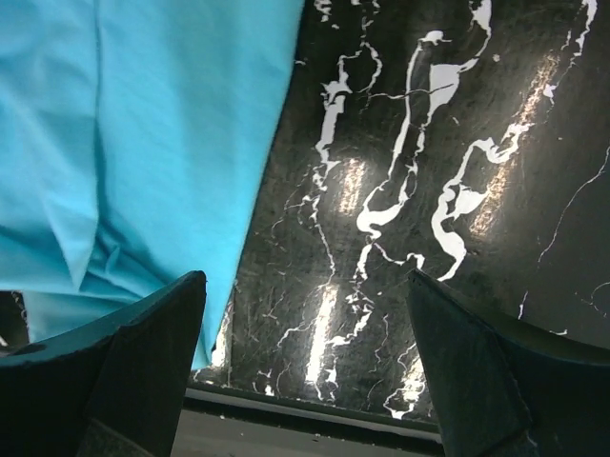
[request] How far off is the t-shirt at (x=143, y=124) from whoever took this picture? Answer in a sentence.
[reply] It's 185 mm away.
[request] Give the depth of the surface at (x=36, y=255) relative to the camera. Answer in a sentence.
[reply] Its depth is about 215 mm.
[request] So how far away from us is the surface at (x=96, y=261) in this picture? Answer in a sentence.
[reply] It's about 212 mm away.
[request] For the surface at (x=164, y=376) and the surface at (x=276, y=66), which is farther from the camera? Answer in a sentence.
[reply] I'd go with the surface at (x=276, y=66).
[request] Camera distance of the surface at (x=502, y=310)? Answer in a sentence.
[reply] It's 230 mm away.
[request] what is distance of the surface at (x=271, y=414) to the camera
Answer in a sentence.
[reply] That's 325 mm.
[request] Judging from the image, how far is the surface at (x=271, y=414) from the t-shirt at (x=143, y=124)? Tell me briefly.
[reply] Just about 260 mm.
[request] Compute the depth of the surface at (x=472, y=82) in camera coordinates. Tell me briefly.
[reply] Roughly 163 mm from the viewpoint.
